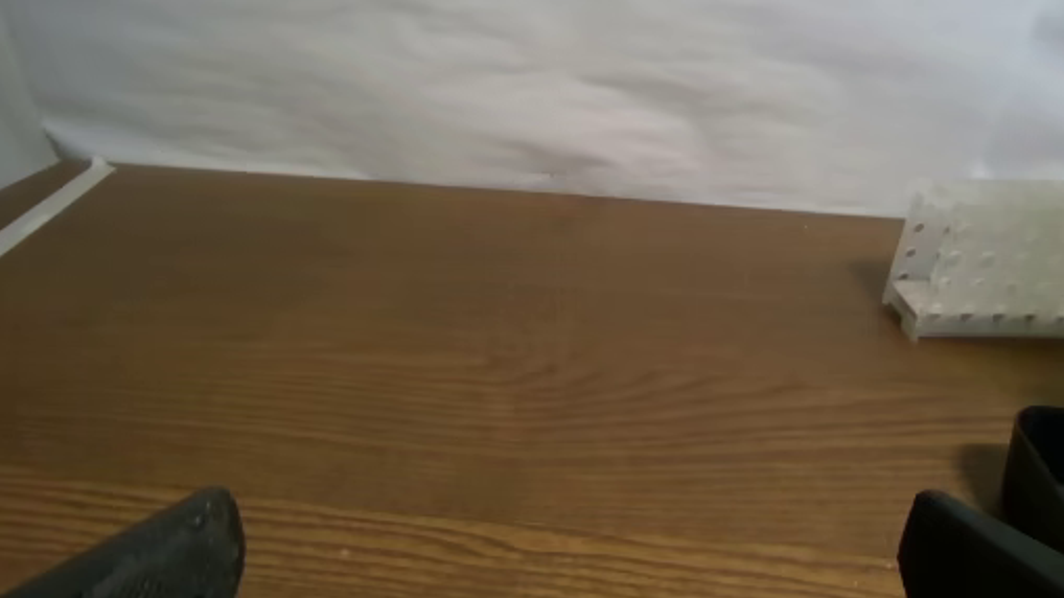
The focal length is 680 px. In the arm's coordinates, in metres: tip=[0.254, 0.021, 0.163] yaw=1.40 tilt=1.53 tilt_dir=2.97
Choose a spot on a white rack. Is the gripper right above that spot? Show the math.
White rack: pixel (1044, 264)
Where the gripper would land: below the image
Offset right in the image ≈ 0.284 m
Offset up in the image ≈ 0.327 m
Image right, in the arm's axes = (cos(yaw), sin(yaw)) = (cos(1.40), sin(1.40)) = (0.170, 0.985)
Image up, in the arm's axes = (-sin(yaw), cos(yaw)) = (-0.985, 0.170)
Move = offset right × image right + offset up × image up = 0.284 × (0.170, 0.985) + 0.327 × (-0.985, 0.170) = (-0.274, 0.335) m
New position = tip + move = (0.254, 0.021) + (-0.274, 0.335) = (-0.020, 0.356) m
Distance to move = √((-0.274)² + 0.335²) = 0.433 m
Lined up (within 0.02 m)? 0.433 ≥ 0.02, so no
